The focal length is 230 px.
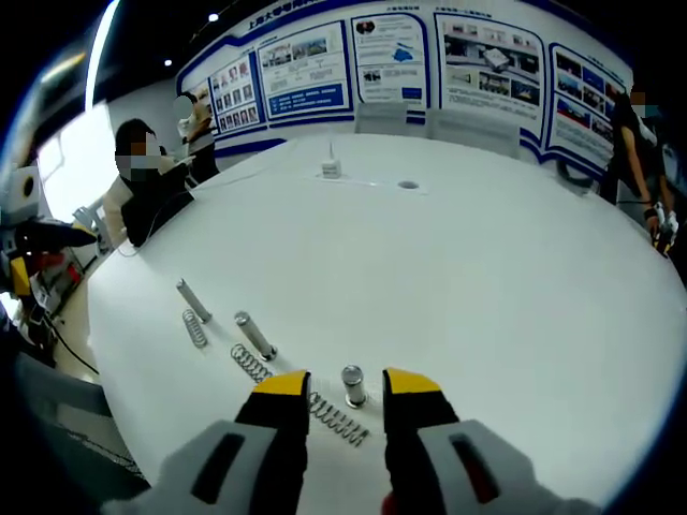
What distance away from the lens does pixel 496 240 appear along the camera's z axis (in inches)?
10.83

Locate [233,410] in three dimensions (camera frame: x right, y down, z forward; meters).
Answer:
(-0.095, 0.121, 0.142)

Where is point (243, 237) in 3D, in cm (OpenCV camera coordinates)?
(-16.7, -4.5, 33.3)

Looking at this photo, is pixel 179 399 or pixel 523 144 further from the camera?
pixel 523 144

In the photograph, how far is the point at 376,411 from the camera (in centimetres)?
14.1

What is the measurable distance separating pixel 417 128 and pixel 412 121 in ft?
0.239

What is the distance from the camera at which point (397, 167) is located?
516 millimetres

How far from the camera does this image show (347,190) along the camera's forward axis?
0.424 m

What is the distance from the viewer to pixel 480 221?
315 millimetres

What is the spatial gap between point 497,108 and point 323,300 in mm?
2105

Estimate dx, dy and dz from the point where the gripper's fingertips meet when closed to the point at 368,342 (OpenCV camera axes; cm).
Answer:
(1.4, 0.5, 6.2)

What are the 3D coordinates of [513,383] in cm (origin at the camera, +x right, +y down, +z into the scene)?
(14.2, 10.1, 13.4)

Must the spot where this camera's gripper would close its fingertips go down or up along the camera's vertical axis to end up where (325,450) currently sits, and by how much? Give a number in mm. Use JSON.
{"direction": "down", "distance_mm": 69}

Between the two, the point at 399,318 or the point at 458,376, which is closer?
the point at 458,376

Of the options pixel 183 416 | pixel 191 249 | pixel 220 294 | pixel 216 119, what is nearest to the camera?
pixel 183 416

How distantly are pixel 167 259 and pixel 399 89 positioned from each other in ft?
6.977

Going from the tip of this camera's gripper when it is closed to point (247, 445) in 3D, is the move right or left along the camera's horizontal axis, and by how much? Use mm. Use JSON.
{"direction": "left", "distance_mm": 34}

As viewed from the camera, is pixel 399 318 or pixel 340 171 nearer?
pixel 399 318

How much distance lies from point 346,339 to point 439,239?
0.185 m

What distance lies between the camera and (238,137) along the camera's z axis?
2.664 meters

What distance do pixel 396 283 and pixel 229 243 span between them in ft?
0.871

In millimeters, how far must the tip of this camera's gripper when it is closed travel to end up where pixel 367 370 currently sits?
50

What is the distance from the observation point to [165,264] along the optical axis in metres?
0.306

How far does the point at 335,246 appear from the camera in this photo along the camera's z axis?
0.960ft

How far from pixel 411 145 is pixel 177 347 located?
0.854 metres

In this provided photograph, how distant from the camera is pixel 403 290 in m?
0.227

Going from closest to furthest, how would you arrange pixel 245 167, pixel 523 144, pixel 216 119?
1. pixel 245 167
2. pixel 523 144
3. pixel 216 119
